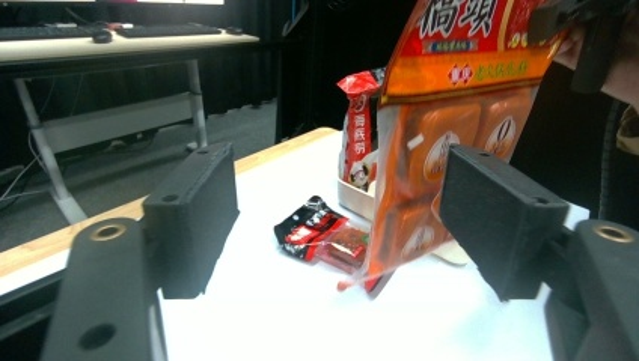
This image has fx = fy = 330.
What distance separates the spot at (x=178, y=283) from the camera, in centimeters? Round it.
around 8 cm

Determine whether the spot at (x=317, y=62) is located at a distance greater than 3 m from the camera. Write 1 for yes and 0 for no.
0

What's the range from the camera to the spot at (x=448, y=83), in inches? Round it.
around 8 in

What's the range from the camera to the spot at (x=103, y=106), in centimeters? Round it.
around 188 cm

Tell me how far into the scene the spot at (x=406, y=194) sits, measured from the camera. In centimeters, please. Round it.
around 24 cm

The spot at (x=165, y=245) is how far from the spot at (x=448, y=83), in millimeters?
around 194 mm

